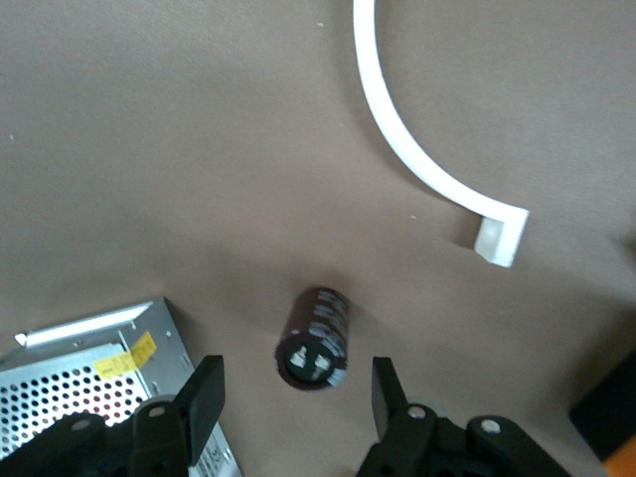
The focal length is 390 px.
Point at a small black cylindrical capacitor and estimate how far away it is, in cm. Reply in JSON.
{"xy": [310, 360], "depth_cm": 15.4}
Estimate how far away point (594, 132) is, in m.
0.163
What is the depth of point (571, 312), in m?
0.186
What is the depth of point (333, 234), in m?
0.187
